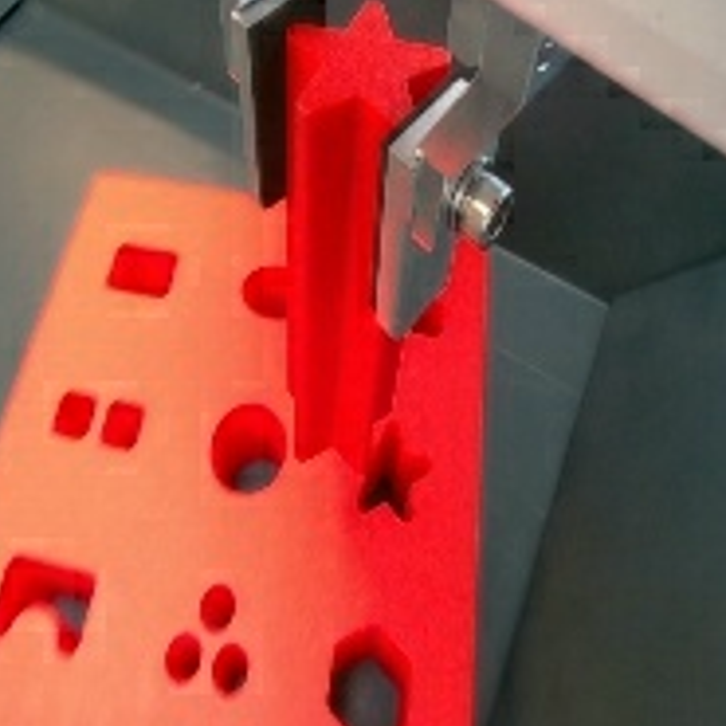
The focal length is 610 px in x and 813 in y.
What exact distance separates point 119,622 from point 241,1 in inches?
8.01

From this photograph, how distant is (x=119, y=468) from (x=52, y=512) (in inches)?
1.27

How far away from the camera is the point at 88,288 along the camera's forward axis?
317mm

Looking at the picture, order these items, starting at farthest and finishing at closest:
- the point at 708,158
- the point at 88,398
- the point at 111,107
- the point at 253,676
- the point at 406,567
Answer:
1. the point at 111,107
2. the point at 708,158
3. the point at 88,398
4. the point at 406,567
5. the point at 253,676

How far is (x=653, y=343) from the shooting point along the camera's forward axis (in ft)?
1.12

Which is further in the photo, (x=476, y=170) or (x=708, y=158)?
(x=708, y=158)

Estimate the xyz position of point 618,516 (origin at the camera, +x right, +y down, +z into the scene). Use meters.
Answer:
(0.121, 0.055, 0.302)

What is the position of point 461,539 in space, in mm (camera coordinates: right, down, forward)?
(43, 59, 277)

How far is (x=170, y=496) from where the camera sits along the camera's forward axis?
0.28m

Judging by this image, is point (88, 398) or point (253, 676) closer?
point (253, 676)

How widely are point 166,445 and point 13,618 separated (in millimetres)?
87

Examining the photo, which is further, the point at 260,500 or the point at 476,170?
the point at 260,500

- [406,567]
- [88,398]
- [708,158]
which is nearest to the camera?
[406,567]

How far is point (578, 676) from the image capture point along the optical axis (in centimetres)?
27.2

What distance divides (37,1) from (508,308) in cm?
42.2

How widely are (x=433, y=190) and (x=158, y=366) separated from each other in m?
0.23

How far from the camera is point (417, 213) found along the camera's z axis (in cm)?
11.1

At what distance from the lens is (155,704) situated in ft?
0.79

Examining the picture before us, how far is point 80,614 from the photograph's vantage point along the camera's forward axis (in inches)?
11.26

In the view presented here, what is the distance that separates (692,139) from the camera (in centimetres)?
31.5

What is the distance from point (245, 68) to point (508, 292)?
11.24 inches

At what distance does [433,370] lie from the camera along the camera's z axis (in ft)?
1.02

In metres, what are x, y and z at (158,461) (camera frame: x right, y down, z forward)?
(-0.096, 0.035, 0.282)
